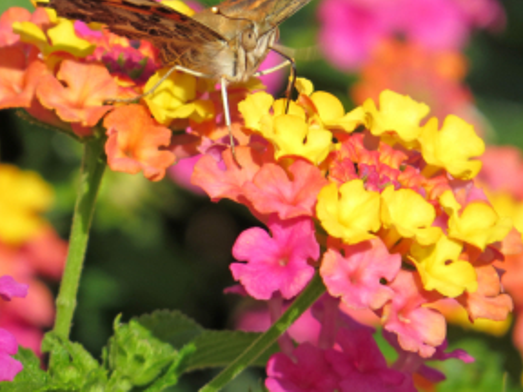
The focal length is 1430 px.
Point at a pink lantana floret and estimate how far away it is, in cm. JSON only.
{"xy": [276, 258], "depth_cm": 13.1}
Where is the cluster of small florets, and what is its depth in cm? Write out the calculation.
Pixel: (364, 211)
Edge pixels: (211, 146), (509, 298)
Apparent span = √((509 - 211)² + (298 - 146)²) = 335 px
True span ≈ 3.1 cm
Distance from the camera = focal length × true span / apparent span = 1430 × 3.1 / 335 = 13.2 cm
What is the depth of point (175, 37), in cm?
15.1
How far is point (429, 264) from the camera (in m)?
0.130
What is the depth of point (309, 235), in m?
0.130
